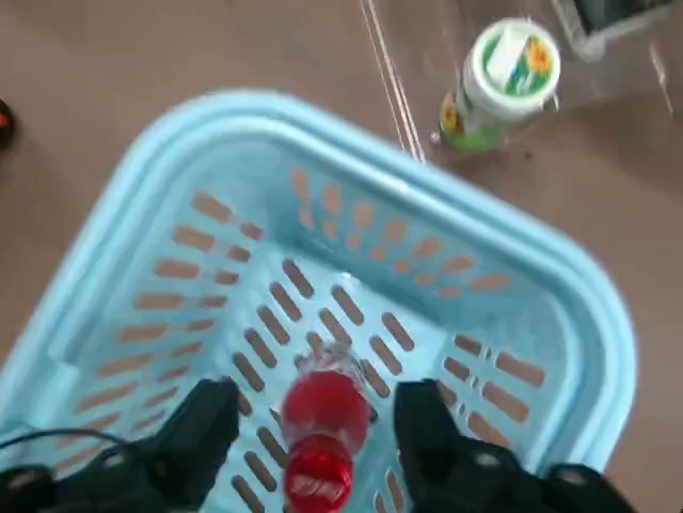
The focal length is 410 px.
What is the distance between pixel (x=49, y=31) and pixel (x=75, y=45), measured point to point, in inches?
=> 1.0 in
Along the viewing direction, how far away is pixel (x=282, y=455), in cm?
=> 33.9 cm
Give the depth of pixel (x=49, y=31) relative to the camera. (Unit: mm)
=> 362 mm
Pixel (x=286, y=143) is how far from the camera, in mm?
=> 178 mm
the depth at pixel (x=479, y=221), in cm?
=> 17.4 cm
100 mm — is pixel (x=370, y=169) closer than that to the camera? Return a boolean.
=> False
